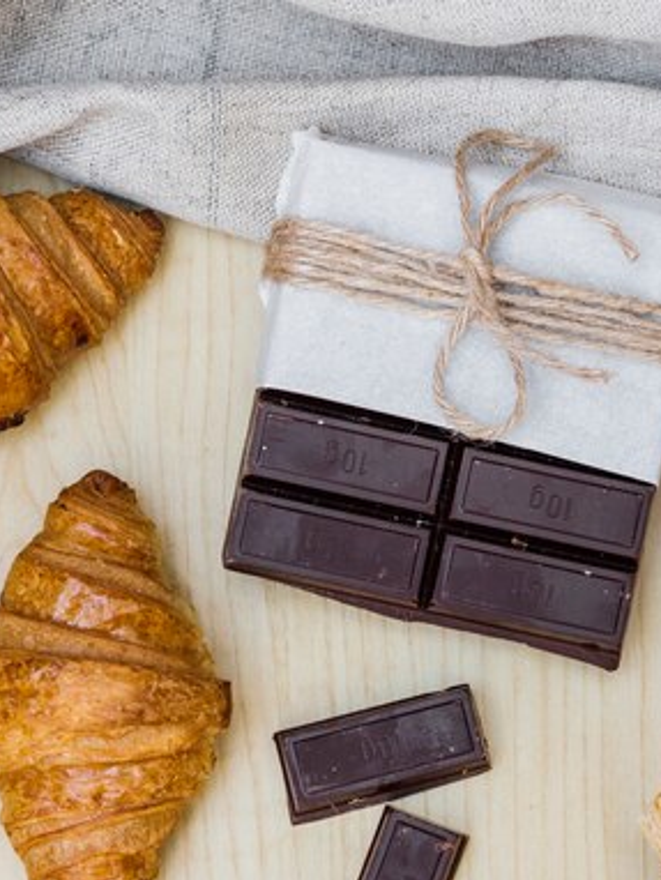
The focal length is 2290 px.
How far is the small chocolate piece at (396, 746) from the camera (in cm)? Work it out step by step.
Endpoints: (283, 780), (482, 727)
Actual size: about 5.4 cm
Size in the image = sqrt((482 - 283)^2 + (780 - 727)^2) = 206 px
Distance = focal length * actual size / size in the image = 2290 * 5.4 / 206 = 60.0 cm
